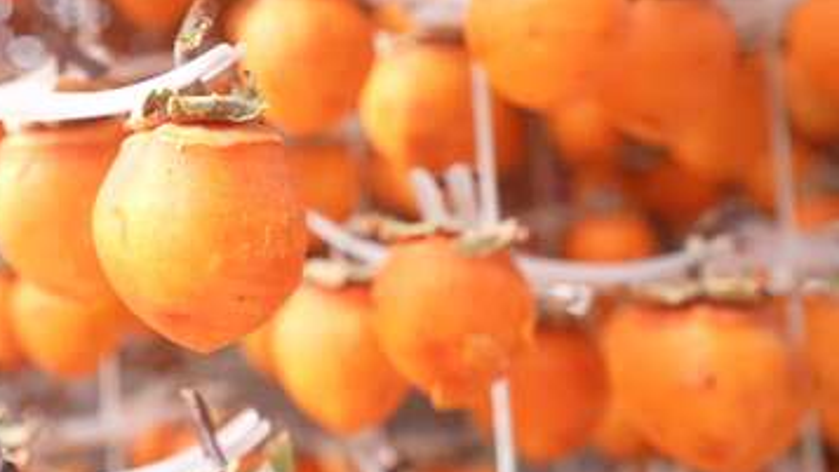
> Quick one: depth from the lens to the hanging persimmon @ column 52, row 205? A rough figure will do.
That's 77 centimetres.
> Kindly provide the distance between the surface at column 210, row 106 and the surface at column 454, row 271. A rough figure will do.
Looks like 19 centimetres.
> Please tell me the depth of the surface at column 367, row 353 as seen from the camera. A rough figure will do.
The camera is 91 centimetres from the surface at column 367, row 353.
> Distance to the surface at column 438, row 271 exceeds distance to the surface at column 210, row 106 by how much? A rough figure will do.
The surface at column 438, row 271 is 16 centimetres farther back.
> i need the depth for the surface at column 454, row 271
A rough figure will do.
I'd say 84 centimetres.
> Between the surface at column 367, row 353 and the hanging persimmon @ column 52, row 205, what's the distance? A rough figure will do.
I'd say 19 centimetres.
